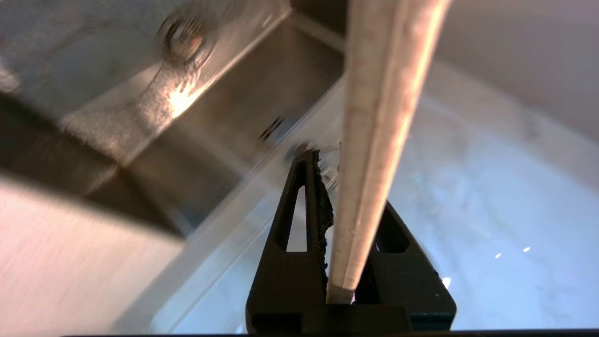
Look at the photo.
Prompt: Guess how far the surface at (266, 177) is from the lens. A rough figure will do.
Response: Roughly 0.57 metres

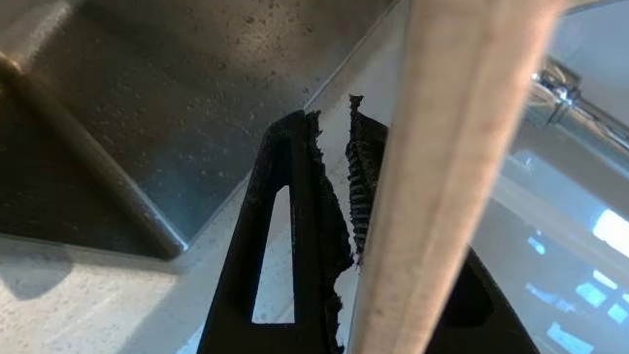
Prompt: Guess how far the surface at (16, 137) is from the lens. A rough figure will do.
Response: Roughly 0.37 metres

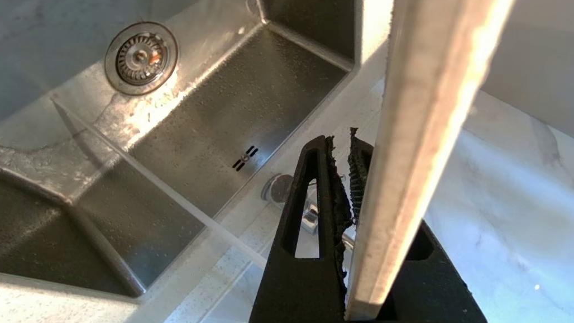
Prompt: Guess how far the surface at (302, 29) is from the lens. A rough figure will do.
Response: Roughly 0.64 metres

